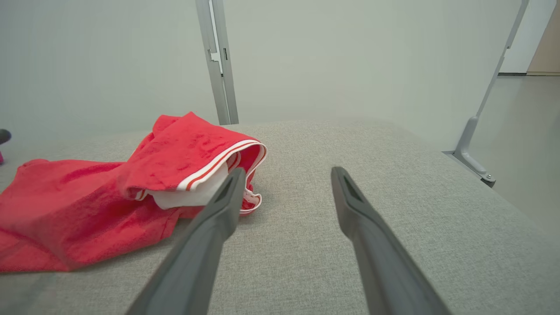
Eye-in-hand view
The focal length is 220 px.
Measured from the camera, the closer of the spot at pixel (x=478, y=274) and the spot at pixel (x=278, y=118) is the spot at pixel (x=478, y=274).
Along the camera's viewing axis, the spot at pixel (x=393, y=175) is 31.6 centimetres out.
Of the spot at pixel (x=415, y=115) and the spot at pixel (x=390, y=52), the one farther from the camera is the spot at pixel (x=415, y=115).
Measured from the camera, the spot at pixel (x=82, y=232) is 19.2 centimetres away.
distance from the spot at pixel (x=393, y=175) to the spot at pixel (x=278, y=118) is roughly 51.7 centimetres
By my estimate, the spot at pixel (x=185, y=81) is 67.0 centimetres from the camera.
A straight line from the spot at pixel (x=82, y=232) to the spot at pixel (x=415, y=115) would be 100.1 centimetres long.
The spot at pixel (x=185, y=81) lies at a distance from the spot at pixel (x=478, y=274) of about 76.2 centimetres.
